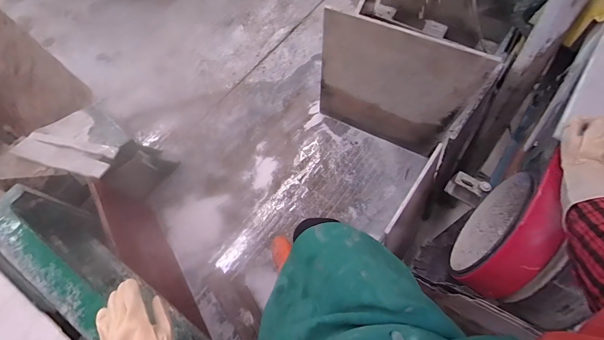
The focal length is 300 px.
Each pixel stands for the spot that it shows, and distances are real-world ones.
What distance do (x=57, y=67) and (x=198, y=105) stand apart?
24.25 inches

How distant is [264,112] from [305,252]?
3.297 feet

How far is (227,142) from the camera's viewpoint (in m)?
1.48

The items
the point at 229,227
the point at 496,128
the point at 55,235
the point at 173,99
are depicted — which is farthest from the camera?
the point at 173,99

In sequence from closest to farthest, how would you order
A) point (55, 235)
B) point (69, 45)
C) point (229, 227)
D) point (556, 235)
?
point (556, 235), point (55, 235), point (229, 227), point (69, 45)

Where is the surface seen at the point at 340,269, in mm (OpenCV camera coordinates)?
(74, 193, 593)

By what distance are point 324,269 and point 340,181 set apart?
0.81 metres

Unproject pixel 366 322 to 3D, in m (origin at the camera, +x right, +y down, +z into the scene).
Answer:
(0.109, 0.259, 0.515)

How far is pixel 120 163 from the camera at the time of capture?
3.527ft

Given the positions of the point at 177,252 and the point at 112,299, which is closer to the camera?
the point at 112,299

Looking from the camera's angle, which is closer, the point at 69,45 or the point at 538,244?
the point at 538,244

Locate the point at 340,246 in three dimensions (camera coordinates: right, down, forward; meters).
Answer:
(0.080, 0.157, 0.623)

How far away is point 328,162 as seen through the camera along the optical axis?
4.657 feet

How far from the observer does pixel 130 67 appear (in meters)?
1.72

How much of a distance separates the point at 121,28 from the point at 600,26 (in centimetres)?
216.0

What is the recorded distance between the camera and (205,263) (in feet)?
4.27

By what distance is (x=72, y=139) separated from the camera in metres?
1.06

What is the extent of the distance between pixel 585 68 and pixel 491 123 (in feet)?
1.07

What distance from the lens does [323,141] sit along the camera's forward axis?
146.7 centimetres

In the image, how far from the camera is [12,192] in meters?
0.61

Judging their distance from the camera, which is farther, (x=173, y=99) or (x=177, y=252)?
(x=173, y=99)

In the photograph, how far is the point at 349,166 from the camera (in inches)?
54.95

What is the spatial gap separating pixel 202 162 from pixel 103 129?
0.42 meters
